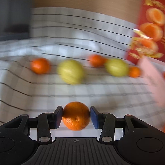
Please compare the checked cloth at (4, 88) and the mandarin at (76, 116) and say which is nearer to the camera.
the mandarin
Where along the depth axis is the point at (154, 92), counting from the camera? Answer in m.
0.286 m
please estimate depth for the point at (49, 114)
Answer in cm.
9.8 cm
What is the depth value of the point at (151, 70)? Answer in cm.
30.6 cm
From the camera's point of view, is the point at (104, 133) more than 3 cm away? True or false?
true
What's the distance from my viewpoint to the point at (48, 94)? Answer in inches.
9.0 in
